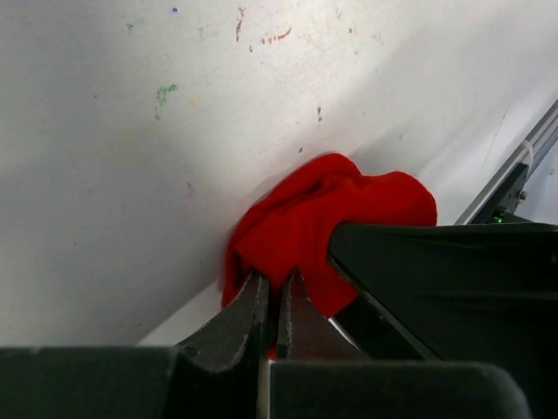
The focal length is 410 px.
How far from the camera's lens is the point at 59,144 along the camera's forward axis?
3.82 inches

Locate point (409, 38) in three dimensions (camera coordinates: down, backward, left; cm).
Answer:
(-8.0, -19.0, -6.1)

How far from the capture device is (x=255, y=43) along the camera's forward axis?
12.7 cm

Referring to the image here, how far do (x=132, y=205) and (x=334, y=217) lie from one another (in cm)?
7.0

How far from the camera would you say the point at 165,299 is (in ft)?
0.453

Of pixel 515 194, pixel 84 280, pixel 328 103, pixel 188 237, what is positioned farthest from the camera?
pixel 515 194

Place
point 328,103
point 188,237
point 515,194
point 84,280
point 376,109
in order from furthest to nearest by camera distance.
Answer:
point 515,194, point 376,109, point 328,103, point 188,237, point 84,280

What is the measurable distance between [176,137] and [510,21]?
10.50 inches

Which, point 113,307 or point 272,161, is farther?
point 272,161

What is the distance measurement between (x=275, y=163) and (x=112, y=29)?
0.072 metres

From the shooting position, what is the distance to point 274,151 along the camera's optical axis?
0.151 metres

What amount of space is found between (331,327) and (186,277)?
0.223ft

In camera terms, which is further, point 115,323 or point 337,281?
point 337,281

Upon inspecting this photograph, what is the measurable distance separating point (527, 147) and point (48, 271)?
1.567 feet

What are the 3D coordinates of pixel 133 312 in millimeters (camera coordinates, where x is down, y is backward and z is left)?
(33, -130, 46)

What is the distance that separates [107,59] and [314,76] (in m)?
0.077

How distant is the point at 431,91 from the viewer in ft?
0.742

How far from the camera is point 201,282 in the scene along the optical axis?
14.8cm

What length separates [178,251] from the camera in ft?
0.442

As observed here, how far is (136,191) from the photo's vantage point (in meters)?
0.116

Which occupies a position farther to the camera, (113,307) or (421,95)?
(421,95)

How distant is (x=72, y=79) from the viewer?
0.094 metres

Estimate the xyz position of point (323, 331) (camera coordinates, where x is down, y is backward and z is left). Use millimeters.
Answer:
(26, -87, -10)
